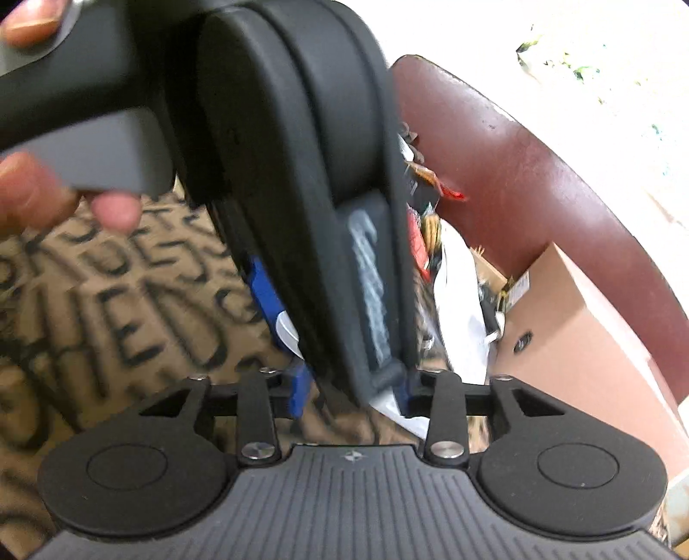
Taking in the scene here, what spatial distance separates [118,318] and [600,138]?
24.95 inches

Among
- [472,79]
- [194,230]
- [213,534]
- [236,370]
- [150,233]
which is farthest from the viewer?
[472,79]

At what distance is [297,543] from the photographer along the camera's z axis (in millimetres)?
34

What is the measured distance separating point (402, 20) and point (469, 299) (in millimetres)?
541

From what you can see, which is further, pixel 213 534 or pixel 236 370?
pixel 236 370

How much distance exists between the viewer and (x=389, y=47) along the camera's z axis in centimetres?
50.2

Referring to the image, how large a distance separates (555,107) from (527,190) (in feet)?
0.534

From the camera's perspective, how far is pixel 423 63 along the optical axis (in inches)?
18.83

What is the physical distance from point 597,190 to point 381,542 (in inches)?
23.34

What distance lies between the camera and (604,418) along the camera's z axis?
22.6 centimetres

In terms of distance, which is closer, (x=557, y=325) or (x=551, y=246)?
(x=557, y=325)

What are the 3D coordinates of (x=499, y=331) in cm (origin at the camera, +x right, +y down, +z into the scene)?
(17.3, 6.0, 34.9)

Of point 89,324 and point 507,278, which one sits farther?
point 507,278

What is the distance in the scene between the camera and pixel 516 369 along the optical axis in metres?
0.264

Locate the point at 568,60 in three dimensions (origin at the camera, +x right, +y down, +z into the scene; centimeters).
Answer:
(33.8, -34.5, 33.0)

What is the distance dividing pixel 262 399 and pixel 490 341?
1.027 feet

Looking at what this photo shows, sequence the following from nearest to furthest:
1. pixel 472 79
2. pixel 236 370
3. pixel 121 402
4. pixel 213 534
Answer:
pixel 213 534 → pixel 121 402 → pixel 236 370 → pixel 472 79

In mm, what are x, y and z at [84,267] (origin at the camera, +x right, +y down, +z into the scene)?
(-148, -7, 132)

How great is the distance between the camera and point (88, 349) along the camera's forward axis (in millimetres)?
108

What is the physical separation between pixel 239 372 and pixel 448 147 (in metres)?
0.490

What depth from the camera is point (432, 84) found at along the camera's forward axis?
0.482 metres

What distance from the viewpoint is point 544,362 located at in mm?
248

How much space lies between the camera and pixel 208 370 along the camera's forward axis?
0.144m
